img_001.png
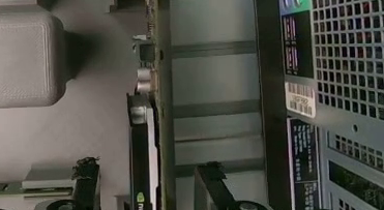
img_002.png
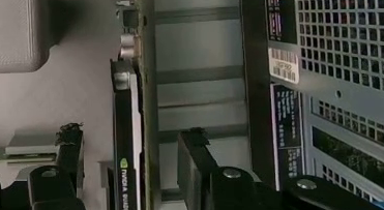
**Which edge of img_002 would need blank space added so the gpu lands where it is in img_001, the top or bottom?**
top

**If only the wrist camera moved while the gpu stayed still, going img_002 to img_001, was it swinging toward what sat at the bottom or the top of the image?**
the top

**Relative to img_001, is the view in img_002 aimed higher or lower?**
lower

